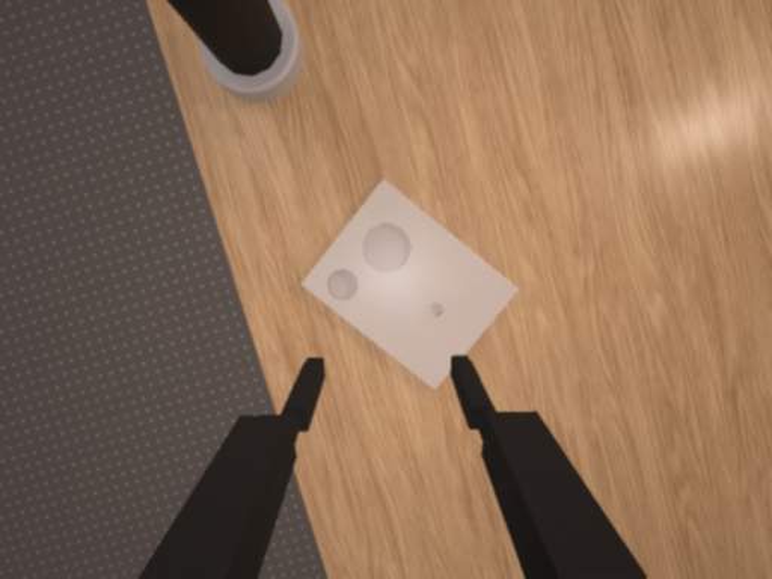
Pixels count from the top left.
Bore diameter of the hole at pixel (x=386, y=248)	5 centimeters
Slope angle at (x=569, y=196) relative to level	0°
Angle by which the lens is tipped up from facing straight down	4°
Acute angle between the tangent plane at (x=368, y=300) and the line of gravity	90°
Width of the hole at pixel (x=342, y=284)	3 centimeters
